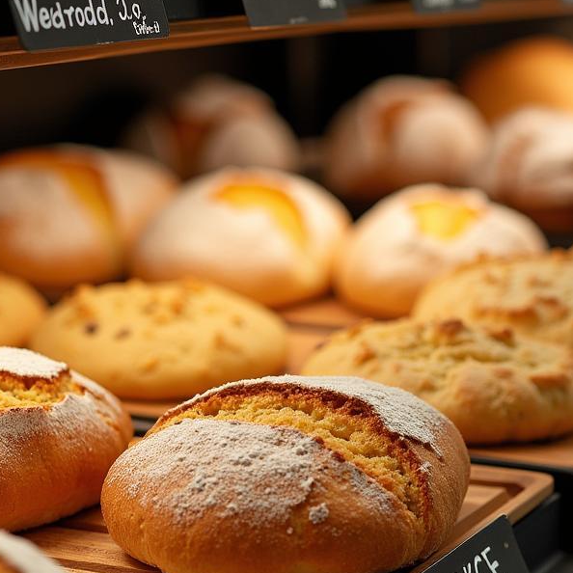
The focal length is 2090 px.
**Question:** how long is the blurred pastry in background @ (246,235) actually, not in the image
(in mm)
**Answer:** 146 mm.

**Question:** the blurred pastry in background @ (246,235) vs the round bread loaf @ (288,485), which is further away
**Answer:** The blurred pastry in background.

